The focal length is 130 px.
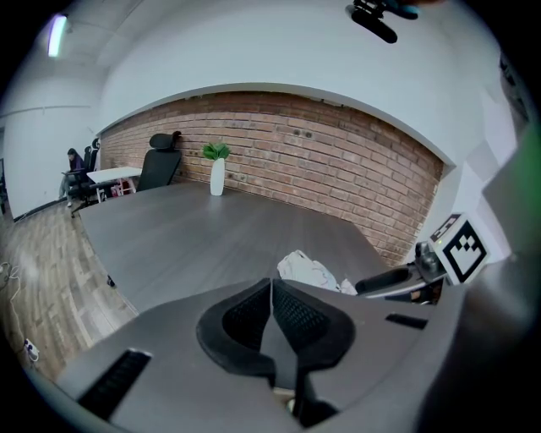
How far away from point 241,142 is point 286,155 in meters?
0.31

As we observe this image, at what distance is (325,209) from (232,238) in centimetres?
63.6

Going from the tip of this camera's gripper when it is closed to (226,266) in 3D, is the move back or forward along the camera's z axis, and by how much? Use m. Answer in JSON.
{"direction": "forward", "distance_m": 0.146}

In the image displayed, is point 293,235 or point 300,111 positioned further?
point 300,111

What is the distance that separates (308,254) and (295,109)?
80.2 cm

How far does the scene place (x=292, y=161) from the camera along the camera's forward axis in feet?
2.42

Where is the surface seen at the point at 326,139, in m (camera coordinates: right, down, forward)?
(0.335, -0.450, 0.651)

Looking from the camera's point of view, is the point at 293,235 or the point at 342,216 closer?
the point at 293,235

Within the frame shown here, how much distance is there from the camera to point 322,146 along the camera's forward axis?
0.67 meters

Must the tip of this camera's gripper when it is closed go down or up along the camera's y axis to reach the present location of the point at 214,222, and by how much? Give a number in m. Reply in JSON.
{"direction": "up", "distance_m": 0.031}

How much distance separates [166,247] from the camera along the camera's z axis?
25.5 centimetres

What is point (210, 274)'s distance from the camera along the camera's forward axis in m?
0.23

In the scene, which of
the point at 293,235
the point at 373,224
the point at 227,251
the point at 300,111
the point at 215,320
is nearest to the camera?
the point at 215,320

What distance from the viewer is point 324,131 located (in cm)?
63.8

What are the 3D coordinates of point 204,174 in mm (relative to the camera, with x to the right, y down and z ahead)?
(-499, -320, 896)

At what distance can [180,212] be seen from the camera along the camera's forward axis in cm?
41.8

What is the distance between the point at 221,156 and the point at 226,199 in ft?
0.75

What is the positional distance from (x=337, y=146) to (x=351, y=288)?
0.76m

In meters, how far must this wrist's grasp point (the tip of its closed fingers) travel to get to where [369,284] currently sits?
0.17

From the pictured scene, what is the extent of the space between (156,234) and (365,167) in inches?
40.27

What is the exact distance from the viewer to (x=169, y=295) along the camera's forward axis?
0.526 feet

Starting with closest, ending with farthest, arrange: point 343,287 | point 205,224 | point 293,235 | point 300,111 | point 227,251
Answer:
point 343,287
point 227,251
point 205,224
point 293,235
point 300,111

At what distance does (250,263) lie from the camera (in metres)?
0.28

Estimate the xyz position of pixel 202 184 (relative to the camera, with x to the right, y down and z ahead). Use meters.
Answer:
(-0.483, -0.225, 0.840)

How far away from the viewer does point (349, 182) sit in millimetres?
695

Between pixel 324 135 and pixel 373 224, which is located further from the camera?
pixel 373 224

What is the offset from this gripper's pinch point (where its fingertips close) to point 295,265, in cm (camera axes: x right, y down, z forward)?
(4.0, 4.0, 11.8)
